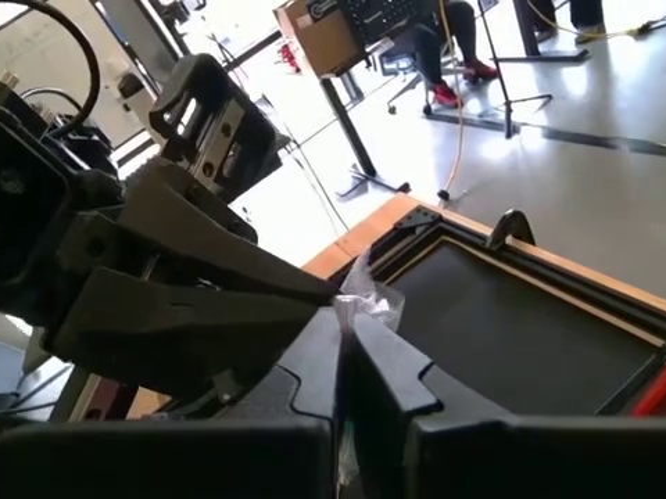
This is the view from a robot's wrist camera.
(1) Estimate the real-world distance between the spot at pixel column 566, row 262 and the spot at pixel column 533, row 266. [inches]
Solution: Just about 1.5 in.
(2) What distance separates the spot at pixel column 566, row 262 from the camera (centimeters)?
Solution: It's about 57.4 cm away.
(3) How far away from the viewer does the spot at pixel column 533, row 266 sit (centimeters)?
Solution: Around 58.7 cm.
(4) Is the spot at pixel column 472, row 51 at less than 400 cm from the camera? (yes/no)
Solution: Yes
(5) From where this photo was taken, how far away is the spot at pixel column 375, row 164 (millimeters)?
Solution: 3121 mm or so.
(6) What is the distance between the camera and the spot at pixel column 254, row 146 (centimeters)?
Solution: Its depth is about 20.5 cm.
